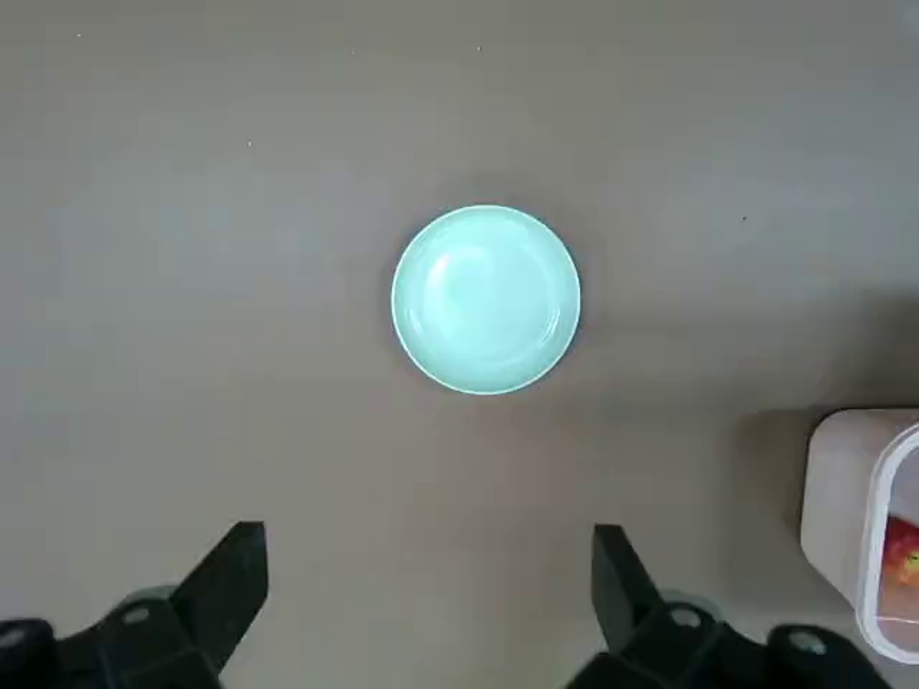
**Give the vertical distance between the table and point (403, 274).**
0.7 inches

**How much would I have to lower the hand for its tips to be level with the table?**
18.4 inches

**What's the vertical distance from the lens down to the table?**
24.2 inches

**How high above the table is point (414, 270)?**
0.7 inches

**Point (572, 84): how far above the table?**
0.0 inches

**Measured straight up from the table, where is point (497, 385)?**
0.7 inches

